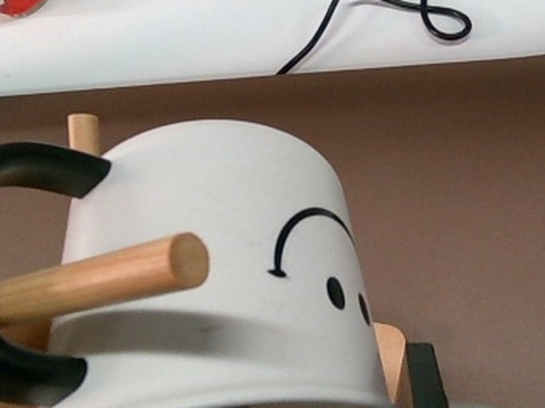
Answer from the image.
the spot at x=225, y=3 observed depth (cm): 60
the spot at x=444, y=42 camera range (cm): 51
far object the spot at x=449, y=357 vs the spot at x=232, y=28: spot at x=232, y=28
true distance the spot at x=232, y=28 to the spot at x=225, y=3 (cm): 3
